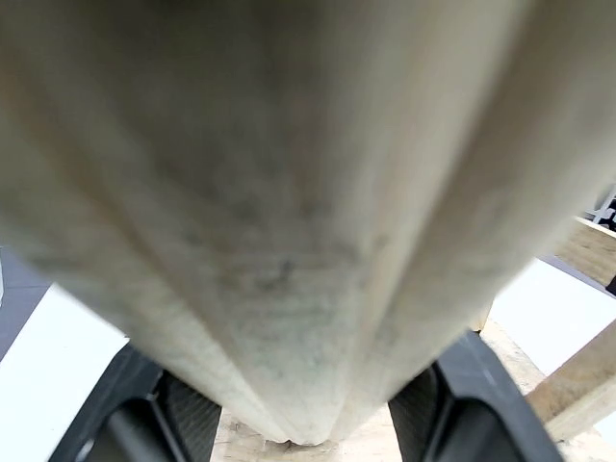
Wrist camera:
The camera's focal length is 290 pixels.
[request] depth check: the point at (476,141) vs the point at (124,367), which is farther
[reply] point at (124,367)
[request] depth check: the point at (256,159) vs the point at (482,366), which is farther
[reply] point at (482,366)
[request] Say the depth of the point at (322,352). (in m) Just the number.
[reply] 0.06
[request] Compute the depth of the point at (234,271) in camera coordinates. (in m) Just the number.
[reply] 0.05
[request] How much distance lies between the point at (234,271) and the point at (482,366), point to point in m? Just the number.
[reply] 0.05
